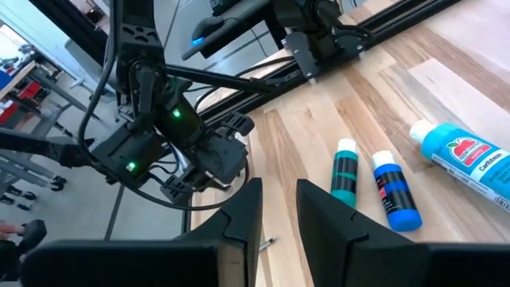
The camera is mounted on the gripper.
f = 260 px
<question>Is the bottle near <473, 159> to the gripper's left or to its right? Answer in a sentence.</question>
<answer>Relative to my fingers, the bottle near <473, 159> is on my right.</answer>
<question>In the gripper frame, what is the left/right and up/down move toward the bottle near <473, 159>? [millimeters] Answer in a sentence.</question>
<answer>Aligning the claw with the bottle near <473, 159> in the end effector's frame takes 216 millimetres to the right and 52 millimetres down.</answer>
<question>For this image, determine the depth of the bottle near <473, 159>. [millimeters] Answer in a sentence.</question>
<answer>Looking through the camera, the bottle near <473, 159> is about 265 millimetres away.</answer>
